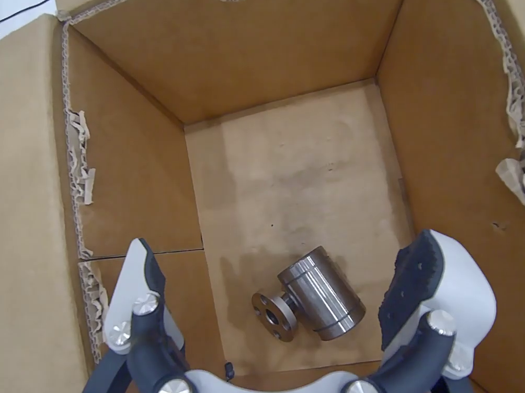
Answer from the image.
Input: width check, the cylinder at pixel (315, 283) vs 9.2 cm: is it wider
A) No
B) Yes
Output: A)
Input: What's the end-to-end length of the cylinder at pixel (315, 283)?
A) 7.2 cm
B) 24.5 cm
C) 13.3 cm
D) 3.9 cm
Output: A)
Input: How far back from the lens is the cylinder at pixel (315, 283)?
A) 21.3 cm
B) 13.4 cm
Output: A)
